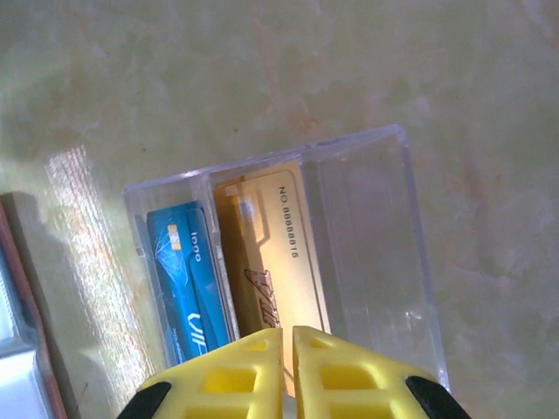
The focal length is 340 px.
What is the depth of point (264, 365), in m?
0.069
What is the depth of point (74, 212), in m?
0.174
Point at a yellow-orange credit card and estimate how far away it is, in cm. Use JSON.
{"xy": [263, 209], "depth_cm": 12.4}
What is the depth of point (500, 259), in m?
0.168
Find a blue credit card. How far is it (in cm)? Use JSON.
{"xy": [177, 230], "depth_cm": 14.0}
